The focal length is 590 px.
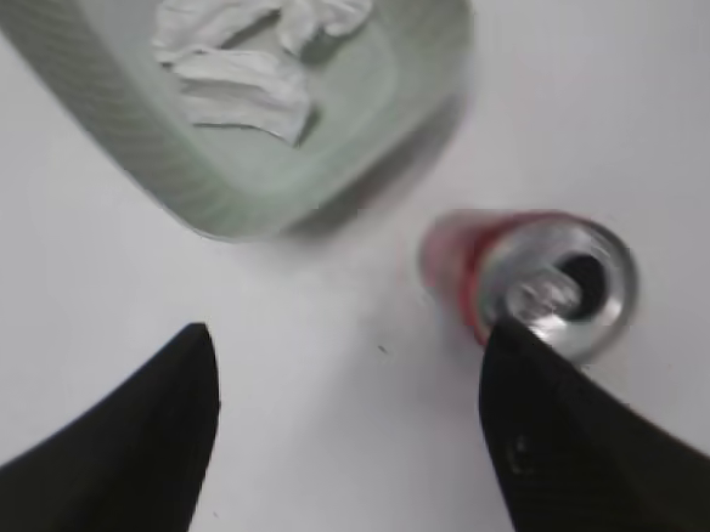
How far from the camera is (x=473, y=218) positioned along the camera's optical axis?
284 mm

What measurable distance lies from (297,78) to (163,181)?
0.278ft

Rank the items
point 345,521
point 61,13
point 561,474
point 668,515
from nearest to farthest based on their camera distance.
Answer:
point 668,515 < point 561,474 < point 61,13 < point 345,521

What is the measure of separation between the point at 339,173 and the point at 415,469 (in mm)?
163

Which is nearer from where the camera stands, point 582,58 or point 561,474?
point 561,474

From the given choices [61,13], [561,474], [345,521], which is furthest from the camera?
[345,521]

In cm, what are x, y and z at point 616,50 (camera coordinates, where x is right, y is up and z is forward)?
(13.2, 10.9, 29.8)

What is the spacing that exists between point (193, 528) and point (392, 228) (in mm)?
194

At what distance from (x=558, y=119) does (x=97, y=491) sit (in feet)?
0.94

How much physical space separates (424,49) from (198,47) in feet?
0.37

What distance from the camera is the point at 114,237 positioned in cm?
31.1

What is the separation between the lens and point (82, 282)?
31.4cm

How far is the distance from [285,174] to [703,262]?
221mm

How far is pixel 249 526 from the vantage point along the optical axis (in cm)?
33.0

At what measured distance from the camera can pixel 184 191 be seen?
28.5cm

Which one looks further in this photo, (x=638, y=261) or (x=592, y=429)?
(x=638, y=261)

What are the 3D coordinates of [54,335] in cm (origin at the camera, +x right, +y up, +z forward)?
(-15.8, -3.6, 31.8)

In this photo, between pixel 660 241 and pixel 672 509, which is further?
pixel 660 241

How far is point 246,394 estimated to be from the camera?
1.051ft

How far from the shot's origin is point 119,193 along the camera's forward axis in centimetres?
30.9

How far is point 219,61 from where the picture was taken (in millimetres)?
296

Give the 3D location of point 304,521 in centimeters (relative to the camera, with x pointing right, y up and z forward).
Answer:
(-2.7, -13.8, 32.9)

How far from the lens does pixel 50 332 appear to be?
318 mm
